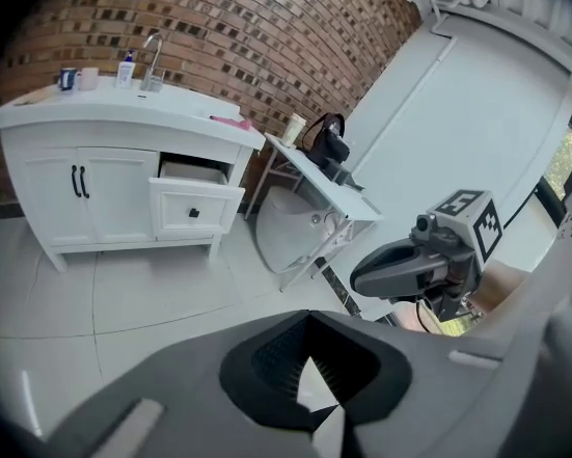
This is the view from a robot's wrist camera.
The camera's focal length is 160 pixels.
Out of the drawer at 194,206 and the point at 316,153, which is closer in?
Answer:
The drawer at 194,206.
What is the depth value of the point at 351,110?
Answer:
1230mm.
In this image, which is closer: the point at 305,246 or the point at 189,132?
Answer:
The point at 189,132.
